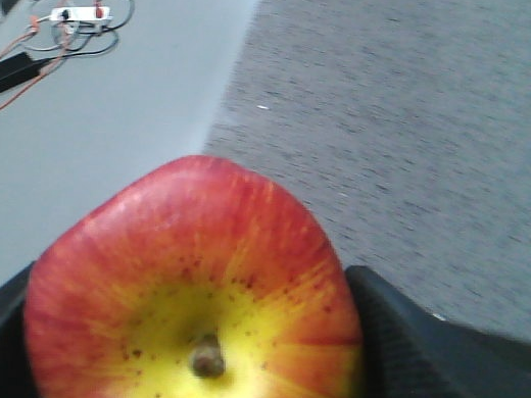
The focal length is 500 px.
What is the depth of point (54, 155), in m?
1.514
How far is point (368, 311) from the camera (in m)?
0.098
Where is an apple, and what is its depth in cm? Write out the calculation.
Position in the image: (189, 311)
Endpoints: (28, 295), (350, 295)
Size in pixels = 350 - 28 = 322 px
Physical size ≈ 6.1 cm
Depth = focal length · physical size / size in pixels = 500 · 6.1 / 322 = 9.5 cm
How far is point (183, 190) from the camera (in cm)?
9.6
